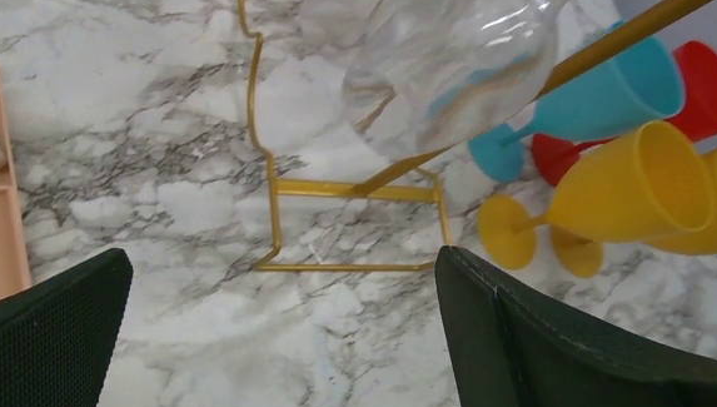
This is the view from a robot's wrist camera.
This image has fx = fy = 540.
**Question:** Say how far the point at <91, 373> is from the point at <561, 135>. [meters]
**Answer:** It comes to 0.46 meters.

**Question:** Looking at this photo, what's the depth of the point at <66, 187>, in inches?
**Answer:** Looks like 14 inches.

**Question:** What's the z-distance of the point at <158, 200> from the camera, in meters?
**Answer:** It's about 0.38 meters away.

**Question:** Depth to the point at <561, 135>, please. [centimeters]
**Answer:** It's 49 centimeters away.

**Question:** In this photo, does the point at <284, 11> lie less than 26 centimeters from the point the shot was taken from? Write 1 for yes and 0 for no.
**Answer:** 0

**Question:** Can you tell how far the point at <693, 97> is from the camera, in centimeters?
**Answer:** 47 centimeters from the camera.

